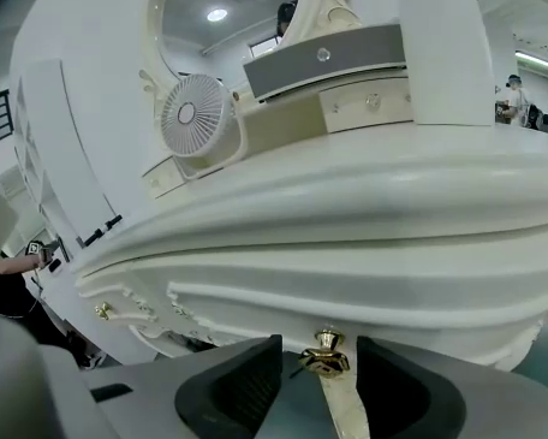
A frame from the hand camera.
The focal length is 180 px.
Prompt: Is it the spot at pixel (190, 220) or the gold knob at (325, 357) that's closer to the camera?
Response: The gold knob at (325, 357)

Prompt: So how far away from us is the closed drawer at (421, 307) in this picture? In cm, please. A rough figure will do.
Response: 6 cm

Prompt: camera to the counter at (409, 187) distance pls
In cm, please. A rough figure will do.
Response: 5 cm

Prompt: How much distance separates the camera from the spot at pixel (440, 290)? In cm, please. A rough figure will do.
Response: 5 cm

